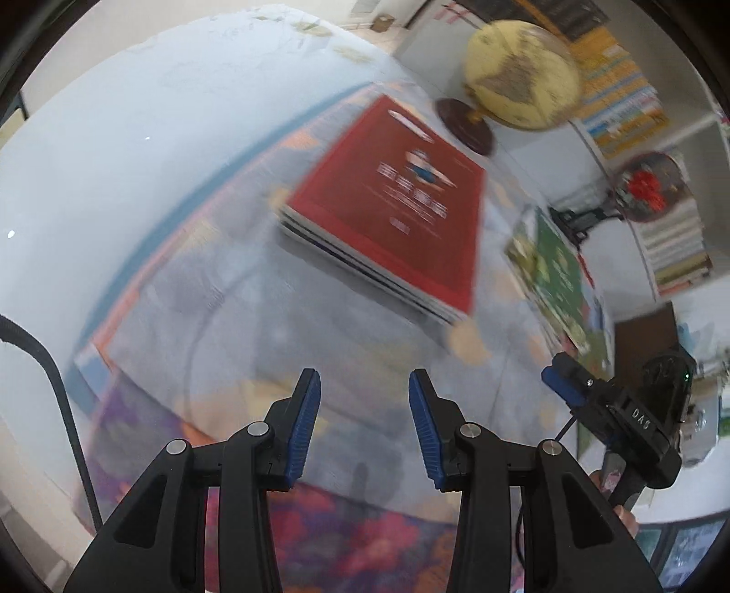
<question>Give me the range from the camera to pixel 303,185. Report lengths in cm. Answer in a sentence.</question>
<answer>Pixel 303,185 sits 18.1cm from the camera.</answer>
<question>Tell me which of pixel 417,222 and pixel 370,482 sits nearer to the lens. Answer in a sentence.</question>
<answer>For pixel 417,222 versus pixel 370,482, closer to the camera is pixel 370,482.</answer>
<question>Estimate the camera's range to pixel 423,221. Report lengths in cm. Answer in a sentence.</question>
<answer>In camera coordinates, pixel 423,221 has a depth of 22.5cm.</answer>
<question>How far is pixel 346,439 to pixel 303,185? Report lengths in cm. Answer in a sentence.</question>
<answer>The vector from pixel 346,439 to pixel 303,185 has a length of 17.8cm.</answer>
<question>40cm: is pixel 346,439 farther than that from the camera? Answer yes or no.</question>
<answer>no</answer>
